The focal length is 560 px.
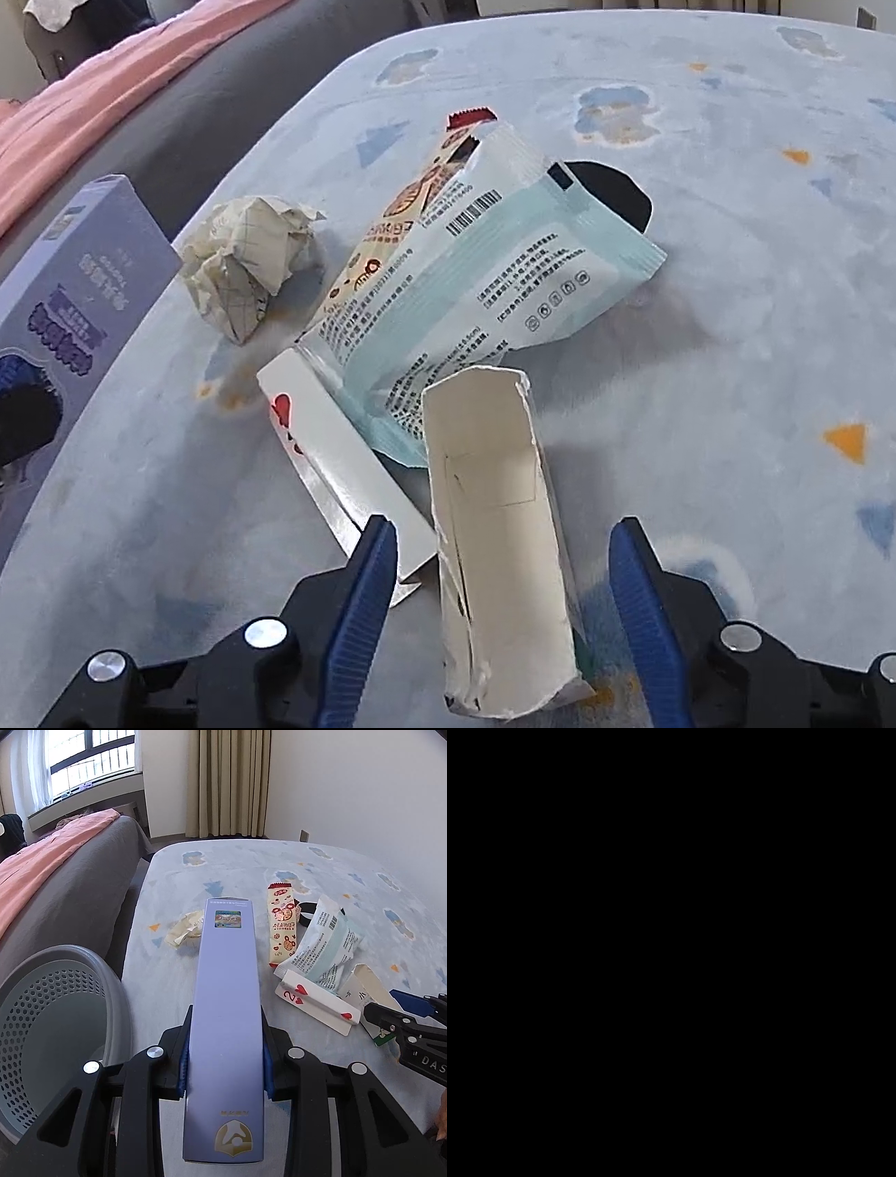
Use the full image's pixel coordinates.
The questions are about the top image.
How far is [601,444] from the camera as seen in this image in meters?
0.161

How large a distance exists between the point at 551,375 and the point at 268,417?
0.106 metres

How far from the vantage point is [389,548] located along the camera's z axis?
0.112 meters

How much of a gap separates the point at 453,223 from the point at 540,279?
33mm

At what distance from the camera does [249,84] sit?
652 mm

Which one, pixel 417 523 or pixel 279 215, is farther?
pixel 279 215

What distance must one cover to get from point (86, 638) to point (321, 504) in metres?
0.115

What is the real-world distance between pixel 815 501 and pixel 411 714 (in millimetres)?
127

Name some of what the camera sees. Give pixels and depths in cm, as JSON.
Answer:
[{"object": "carton", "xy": [497, 553], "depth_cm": 11.9}, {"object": "card", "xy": [339, 455], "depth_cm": 15.9}, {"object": "paper", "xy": [249, 265], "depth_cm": 21.0}, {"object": "pouch", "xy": [486, 273], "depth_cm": 16.0}]

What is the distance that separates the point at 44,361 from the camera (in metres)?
0.138

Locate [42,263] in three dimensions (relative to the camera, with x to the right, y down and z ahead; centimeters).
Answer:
(-12.6, -3.2, 13.6)

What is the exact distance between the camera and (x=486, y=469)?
0.132 meters

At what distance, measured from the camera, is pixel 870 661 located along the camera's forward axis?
0.096 meters

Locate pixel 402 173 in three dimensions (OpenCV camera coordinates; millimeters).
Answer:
(-27, -106, 297)

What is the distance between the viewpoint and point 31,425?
0.132 meters

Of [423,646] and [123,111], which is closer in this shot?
[423,646]

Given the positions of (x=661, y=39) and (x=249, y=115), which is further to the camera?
(x=249, y=115)

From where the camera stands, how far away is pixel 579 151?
0.887ft
